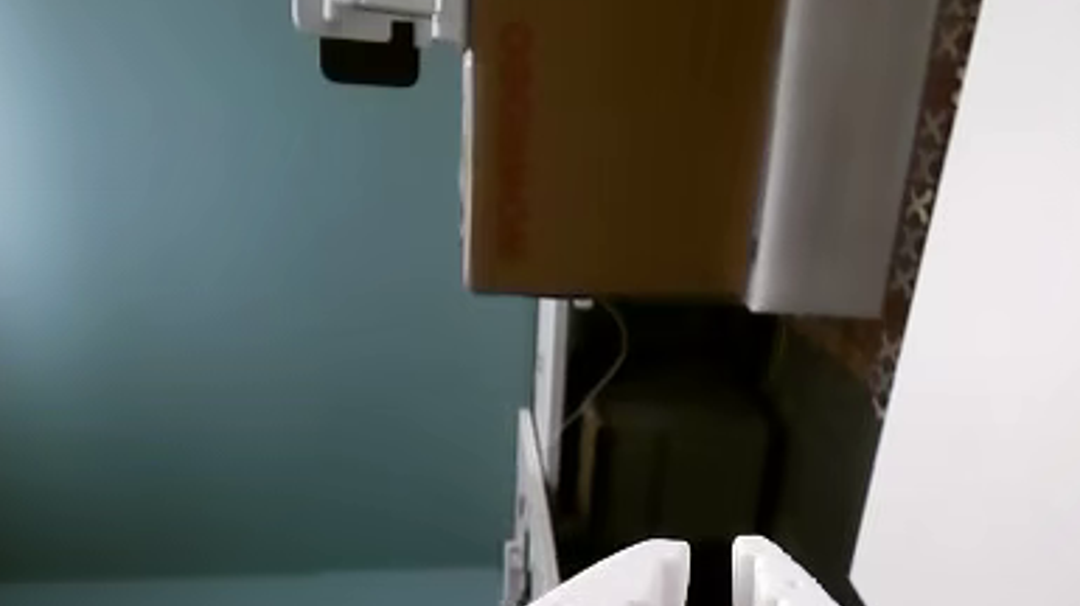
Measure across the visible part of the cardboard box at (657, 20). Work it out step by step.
Physical span: about 25.7 cm
Edges: (471, 15), (782, 24)
Span in pixels = sqrt((782 - 471)^2 + (24 - 15)^2) = 311 px
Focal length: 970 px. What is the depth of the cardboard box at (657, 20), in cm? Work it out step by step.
Distance from the camera = focal length * physical span / span in pixels = 970 * 25.7 / 311 = 80.2 cm
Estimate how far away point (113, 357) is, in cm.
302.3
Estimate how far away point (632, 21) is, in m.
0.802
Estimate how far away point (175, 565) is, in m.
3.438
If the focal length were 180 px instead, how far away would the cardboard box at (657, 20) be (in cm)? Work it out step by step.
Distance from the camera = focal length * physical span / span in pixels = 180 * 25.7 / 311 = 14.9 cm
